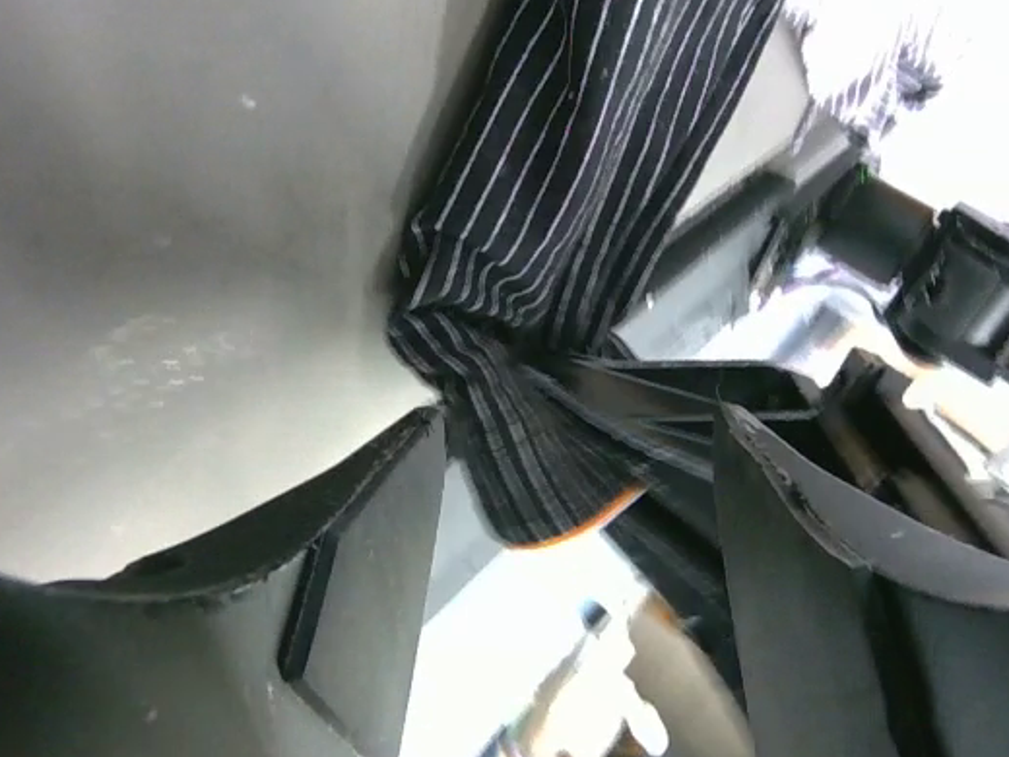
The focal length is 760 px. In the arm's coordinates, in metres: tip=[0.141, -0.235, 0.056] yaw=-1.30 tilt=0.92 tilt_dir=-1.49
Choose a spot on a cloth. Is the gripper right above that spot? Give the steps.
Cloth: pixel (641, 18)
Spot straight below the gripper: (440, 326)
Error right in the picture ≈ 0.054 m
Error up in the picture ≈ 0.048 m
Picture right, in the arm's axes = (cos(yaw), sin(yaw)) = (cos(-1.30), sin(-1.30)) = (0.267, -0.964)
Picture up, in the arm's axes = (-sin(yaw), cos(yaw)) = (0.964, 0.267)
Move = error right · picture right + error up · picture up = 0.054 · (0.267, -0.964) + 0.048 · (0.964, 0.267) = (0.061, -0.039) m
Goal = tip + move = (0.141, -0.235) + (0.061, -0.039) = (0.202, -0.274) m
Length of the move = √(0.061² + (-0.039)²) = 0.072 m
Lined up (within 0.02 m)? 0.072 ≥ 0.02, so no
